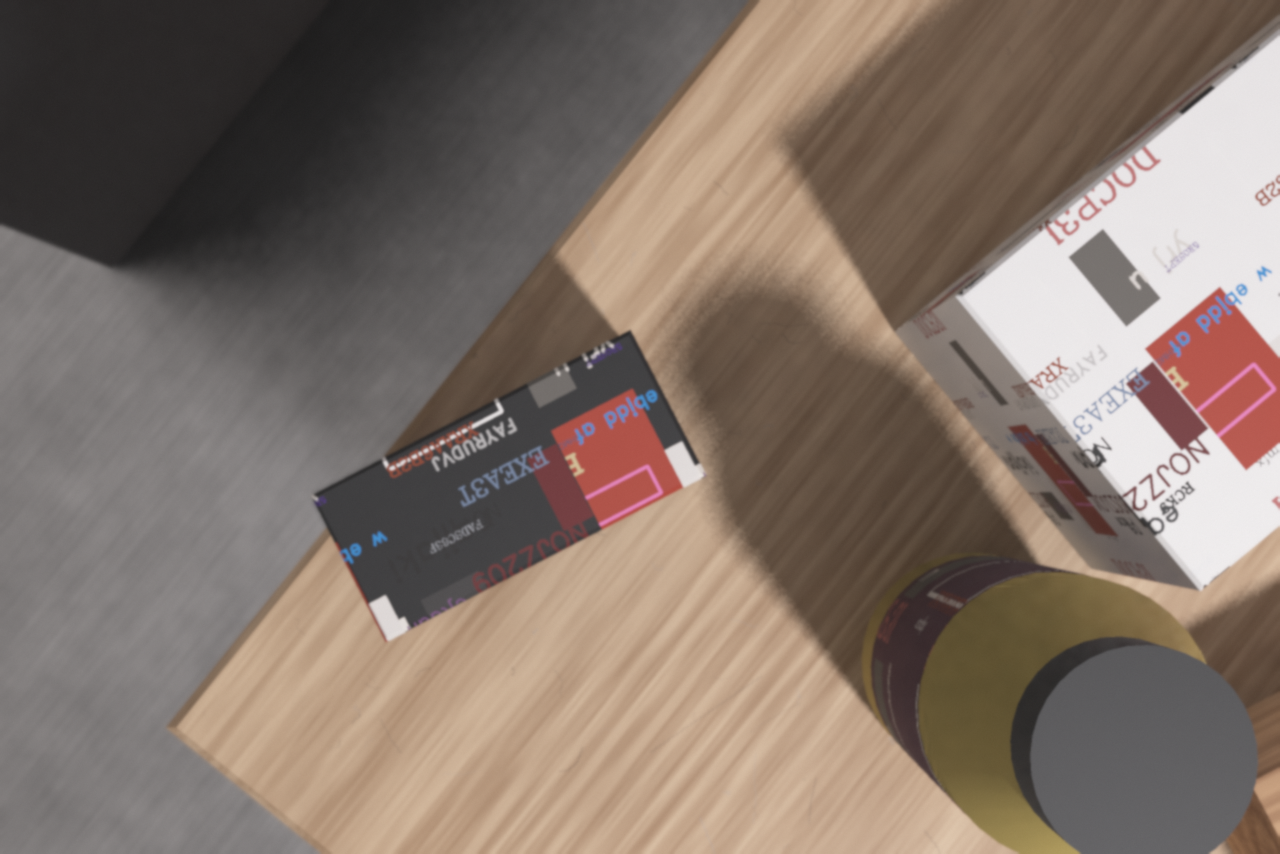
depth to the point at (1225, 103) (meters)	0.291
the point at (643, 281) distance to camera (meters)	0.362
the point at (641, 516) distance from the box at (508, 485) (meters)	0.063
